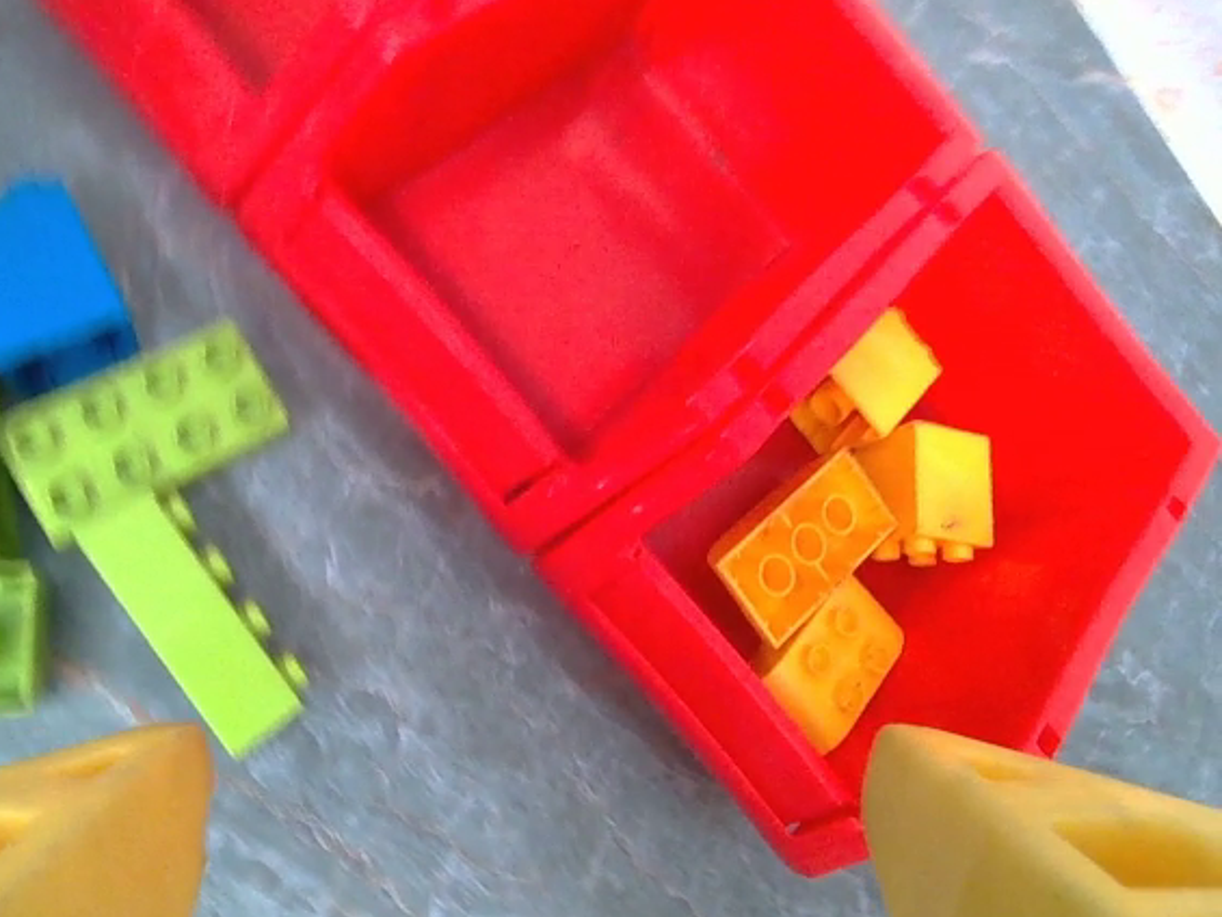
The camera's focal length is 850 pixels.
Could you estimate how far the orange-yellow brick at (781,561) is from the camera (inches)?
10.3 inches.
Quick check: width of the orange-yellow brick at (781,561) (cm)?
3.5 centimeters.
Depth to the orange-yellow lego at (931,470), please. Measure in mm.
275 millimeters.
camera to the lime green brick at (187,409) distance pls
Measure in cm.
21.7 centimeters.
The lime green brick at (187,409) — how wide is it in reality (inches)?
1.3 inches.
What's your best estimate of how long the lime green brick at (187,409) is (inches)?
2.5 inches.
